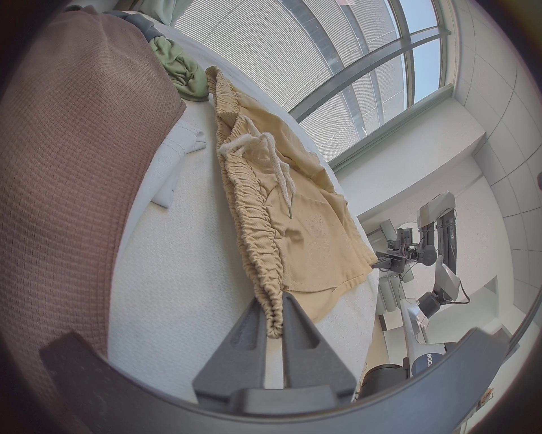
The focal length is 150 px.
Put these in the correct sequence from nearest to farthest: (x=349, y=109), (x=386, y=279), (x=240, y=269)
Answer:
1. (x=240, y=269)
2. (x=349, y=109)
3. (x=386, y=279)

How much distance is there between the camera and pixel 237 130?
11.8 centimetres

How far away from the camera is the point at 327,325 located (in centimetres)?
13.2

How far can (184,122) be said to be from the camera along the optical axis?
0.106 m

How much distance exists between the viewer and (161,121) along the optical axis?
73 mm

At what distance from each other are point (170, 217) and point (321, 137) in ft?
6.309

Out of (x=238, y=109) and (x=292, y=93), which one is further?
(x=292, y=93)

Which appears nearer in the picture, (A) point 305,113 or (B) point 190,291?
(B) point 190,291

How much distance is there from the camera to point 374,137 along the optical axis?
1546 mm

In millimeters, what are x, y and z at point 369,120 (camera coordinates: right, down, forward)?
(1262, -1252, 1430)

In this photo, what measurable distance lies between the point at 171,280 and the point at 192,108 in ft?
0.605

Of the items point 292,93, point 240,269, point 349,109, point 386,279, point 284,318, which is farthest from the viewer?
point 386,279

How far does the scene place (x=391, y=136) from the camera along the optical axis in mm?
1477

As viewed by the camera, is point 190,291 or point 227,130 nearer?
point 190,291

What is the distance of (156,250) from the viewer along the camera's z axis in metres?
0.062

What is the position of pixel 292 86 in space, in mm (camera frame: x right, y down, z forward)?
(189, -1182, 1028)

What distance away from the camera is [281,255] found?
0.324 ft

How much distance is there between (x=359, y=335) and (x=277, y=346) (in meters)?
0.219

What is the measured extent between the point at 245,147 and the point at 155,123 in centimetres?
7.4

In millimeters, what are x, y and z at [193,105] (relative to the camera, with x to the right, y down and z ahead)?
(-98, -142, 142)

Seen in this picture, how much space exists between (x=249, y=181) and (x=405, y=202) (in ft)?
9.094

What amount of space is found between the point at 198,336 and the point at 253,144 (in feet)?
0.466

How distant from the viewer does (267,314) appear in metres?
0.066
